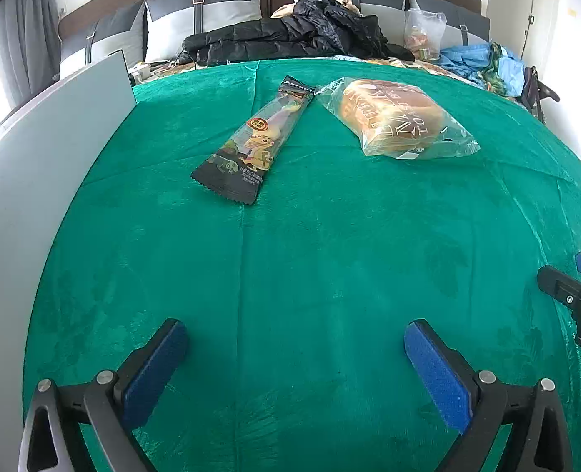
Q1. Estimate the distance that separates the point at <493, 128> and the point at <229, 438>. I need it in millimetres. Answer in JSON.
A1. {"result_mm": 446}

Q2. Which is nearer in depth, the point at <312, 330> or the point at <229, 438>? Answer in JSON.
A2. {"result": "point at <229, 438>"}

Q3. Say how much deeper the point at <493, 128> sits than the point at <116, 207>. I need it in millimetres. Answer in JSON.
A3. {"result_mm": 99}

Q4. Distance between the point at <321, 267> and the point at <474, 171> please
I need it in millimetres. Answer in JSON.
A4. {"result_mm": 184}

Q5. What's the distance to the point at <474, 171> from the camera position (millimetres)? Answer in JSON.
A5. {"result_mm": 190}

Q6. Is the point at <253, 385> nearer than 63 millimetres to the camera or not? Answer in JSON.
A6. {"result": false}

